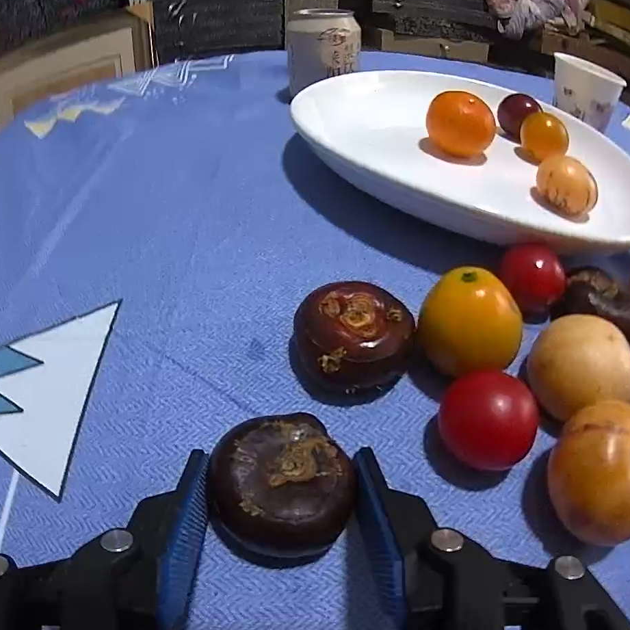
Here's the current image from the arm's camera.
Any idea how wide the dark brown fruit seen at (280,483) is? roughly 0.039 metres
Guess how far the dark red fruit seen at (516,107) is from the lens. About 0.242 metres.
